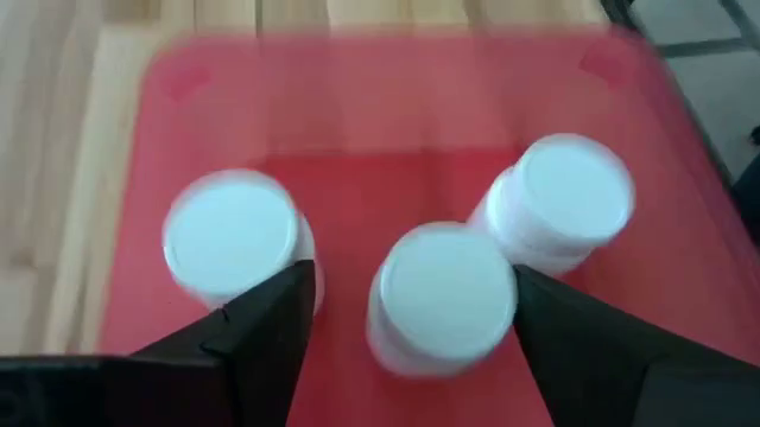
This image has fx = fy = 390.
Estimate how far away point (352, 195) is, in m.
0.19
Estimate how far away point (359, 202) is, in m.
0.19
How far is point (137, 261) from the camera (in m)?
0.17
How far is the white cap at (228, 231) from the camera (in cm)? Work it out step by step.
Real size ≈ 3.6 cm
Edges: (169, 266), (289, 196)
Size in pixels = √((289 - 169)² + (266 - 196)²) = 139 px
Distance from the camera = focal length · real size / size in pixels = 390 · 3.6 / 139 = 10.1 cm
